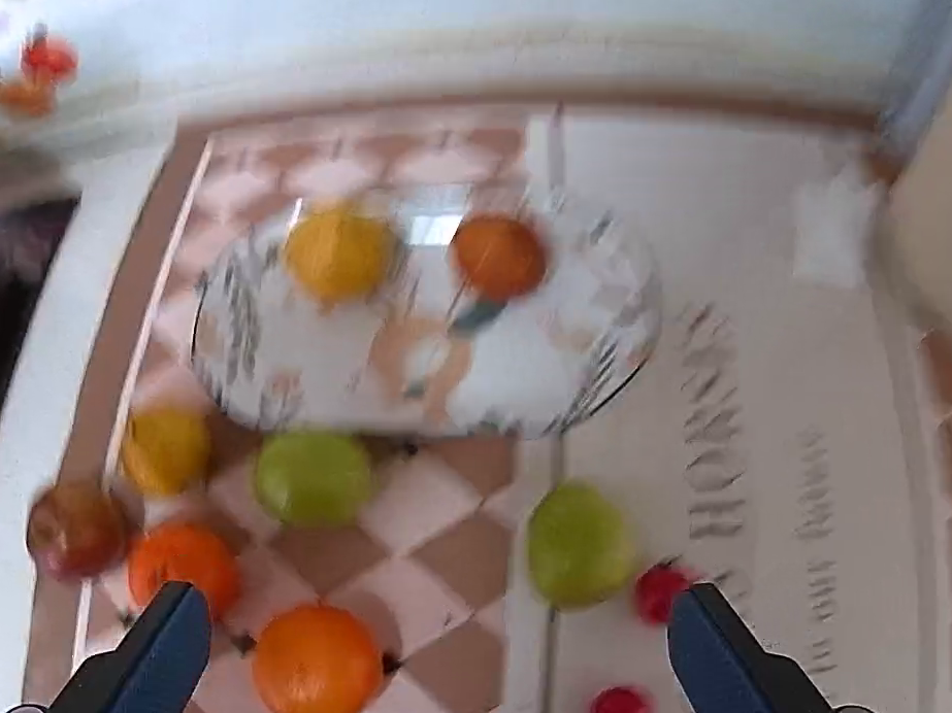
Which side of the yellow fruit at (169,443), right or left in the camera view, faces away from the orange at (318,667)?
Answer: left
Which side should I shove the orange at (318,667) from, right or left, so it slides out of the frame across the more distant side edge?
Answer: left
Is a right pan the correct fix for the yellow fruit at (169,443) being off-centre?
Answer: no
